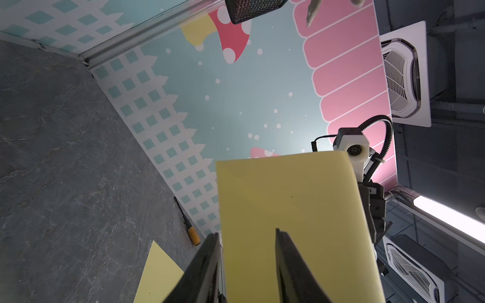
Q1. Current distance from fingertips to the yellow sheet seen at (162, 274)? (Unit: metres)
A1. 0.371m

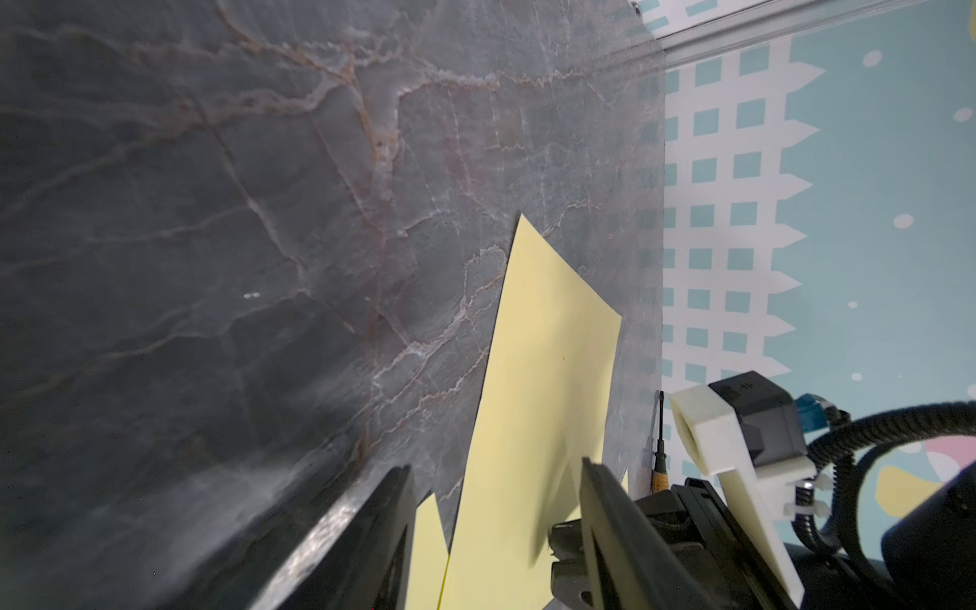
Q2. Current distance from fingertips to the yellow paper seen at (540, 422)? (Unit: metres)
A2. 0.099m

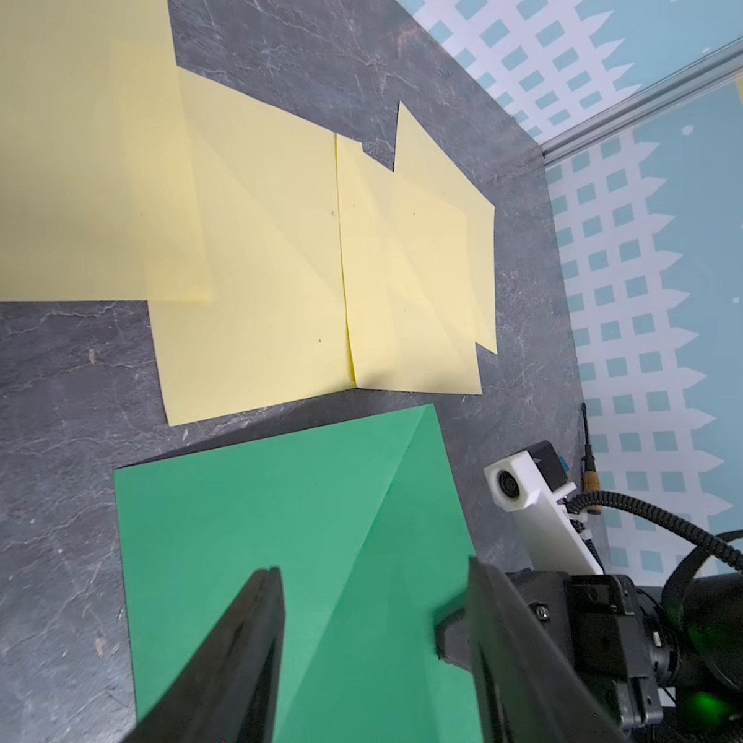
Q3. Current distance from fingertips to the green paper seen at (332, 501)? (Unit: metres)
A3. 0.153m

